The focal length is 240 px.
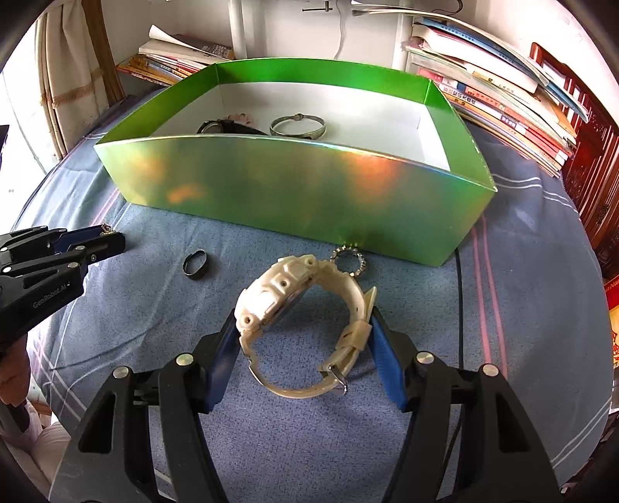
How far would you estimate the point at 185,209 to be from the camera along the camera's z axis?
6.52 inches

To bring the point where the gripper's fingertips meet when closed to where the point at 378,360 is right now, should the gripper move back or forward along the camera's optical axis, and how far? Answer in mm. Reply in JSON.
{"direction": "back", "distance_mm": 38}

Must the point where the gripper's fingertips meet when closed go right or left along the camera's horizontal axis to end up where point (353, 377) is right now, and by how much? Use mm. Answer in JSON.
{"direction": "right", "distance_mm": 24}

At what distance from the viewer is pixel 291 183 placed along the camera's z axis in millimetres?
118

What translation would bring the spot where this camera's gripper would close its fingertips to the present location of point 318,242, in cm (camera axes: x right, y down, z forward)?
(0.7, -4.3, 2.8)

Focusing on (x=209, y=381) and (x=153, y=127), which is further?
(x=153, y=127)

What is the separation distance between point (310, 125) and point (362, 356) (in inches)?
9.20

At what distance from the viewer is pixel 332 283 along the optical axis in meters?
0.113

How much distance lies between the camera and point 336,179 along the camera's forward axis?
0.355 ft

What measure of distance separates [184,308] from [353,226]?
114mm

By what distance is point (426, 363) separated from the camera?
0.229 ft

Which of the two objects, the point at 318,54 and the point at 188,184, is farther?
the point at 318,54

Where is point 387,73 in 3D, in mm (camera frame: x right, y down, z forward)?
(90, -198, 199)

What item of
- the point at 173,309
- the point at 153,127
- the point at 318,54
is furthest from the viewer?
the point at 318,54

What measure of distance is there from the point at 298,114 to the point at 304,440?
0.295 metres

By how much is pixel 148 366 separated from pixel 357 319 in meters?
0.126

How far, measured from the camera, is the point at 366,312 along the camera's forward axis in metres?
0.105

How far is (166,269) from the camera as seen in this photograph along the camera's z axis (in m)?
0.147

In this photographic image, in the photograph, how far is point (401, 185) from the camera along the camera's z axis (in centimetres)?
10.0

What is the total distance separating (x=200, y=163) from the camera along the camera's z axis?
0.392 feet

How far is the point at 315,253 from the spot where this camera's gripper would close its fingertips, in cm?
4.3

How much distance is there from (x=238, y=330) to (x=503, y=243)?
212mm

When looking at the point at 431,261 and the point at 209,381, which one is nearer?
the point at 209,381

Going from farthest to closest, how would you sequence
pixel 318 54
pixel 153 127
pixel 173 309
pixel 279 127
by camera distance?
pixel 318 54, pixel 279 127, pixel 153 127, pixel 173 309

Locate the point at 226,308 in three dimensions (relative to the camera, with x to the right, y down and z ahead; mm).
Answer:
(-47, 34, 133)

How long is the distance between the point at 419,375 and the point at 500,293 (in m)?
0.123

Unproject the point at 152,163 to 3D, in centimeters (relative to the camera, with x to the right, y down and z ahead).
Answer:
(-10.3, -5.9, 12.7)
